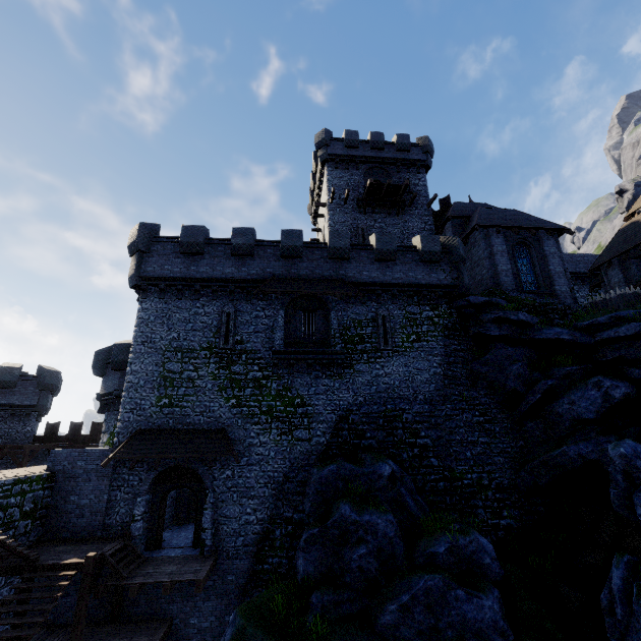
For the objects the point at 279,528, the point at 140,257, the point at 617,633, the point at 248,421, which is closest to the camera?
the point at 617,633

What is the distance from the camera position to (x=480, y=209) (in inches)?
998

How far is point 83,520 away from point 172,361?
807 cm

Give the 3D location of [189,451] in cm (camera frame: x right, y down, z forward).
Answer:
(-642, 641, 1601)

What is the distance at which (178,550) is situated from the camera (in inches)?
615

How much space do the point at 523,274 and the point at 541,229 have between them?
3.75 m

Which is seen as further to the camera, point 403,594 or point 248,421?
point 248,421

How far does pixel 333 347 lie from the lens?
1897 cm

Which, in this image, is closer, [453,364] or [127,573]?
[127,573]

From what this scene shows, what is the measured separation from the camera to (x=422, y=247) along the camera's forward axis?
2098 cm

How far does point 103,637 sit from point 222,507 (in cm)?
597

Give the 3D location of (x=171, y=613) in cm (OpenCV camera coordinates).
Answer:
(-655, 1285, 1433)

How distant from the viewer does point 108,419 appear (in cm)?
2229

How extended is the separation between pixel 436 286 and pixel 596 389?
31.2 ft

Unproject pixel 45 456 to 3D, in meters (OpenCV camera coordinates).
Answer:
(-24.27, 11.97, 28.76)

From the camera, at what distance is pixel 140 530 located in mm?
15270

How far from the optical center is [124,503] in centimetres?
1560

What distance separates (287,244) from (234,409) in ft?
33.3

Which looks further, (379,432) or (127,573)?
(379,432)

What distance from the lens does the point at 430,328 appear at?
66.2ft

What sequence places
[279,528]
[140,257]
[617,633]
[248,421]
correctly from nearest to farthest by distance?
[617,633], [279,528], [248,421], [140,257]

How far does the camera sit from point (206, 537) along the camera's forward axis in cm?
1525

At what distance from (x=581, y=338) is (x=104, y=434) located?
30010mm
